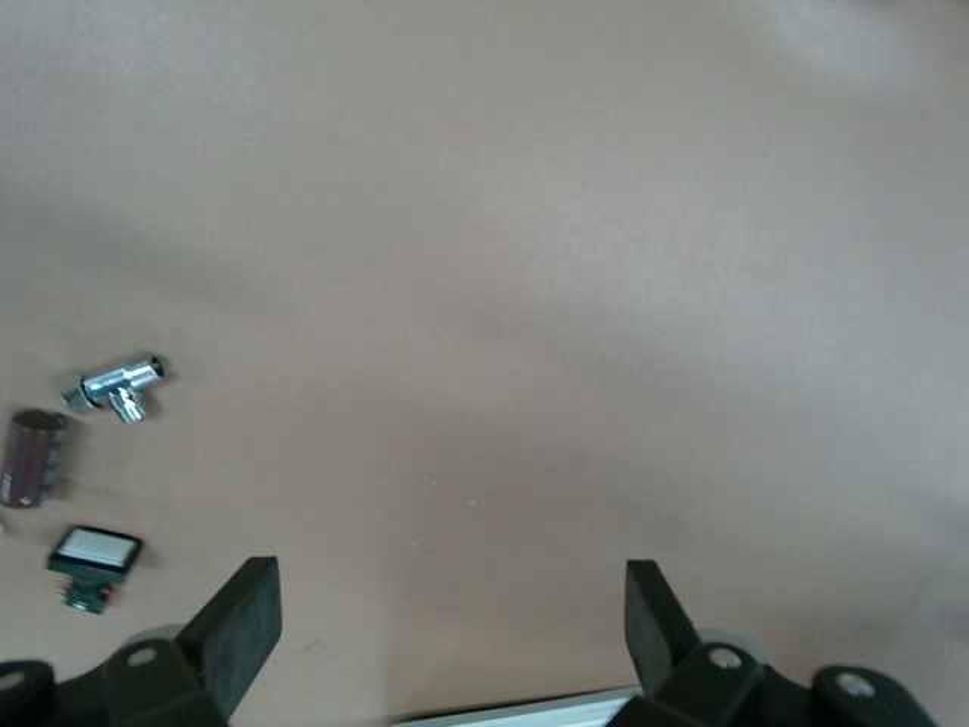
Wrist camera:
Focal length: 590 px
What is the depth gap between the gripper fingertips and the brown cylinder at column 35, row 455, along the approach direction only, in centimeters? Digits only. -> 21
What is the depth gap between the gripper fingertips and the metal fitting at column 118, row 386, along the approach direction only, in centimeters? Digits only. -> 22
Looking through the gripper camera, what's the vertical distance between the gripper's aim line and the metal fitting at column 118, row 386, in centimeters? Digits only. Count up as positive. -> 3
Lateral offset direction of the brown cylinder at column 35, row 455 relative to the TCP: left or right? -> left
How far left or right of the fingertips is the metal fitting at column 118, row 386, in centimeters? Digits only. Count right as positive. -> -23
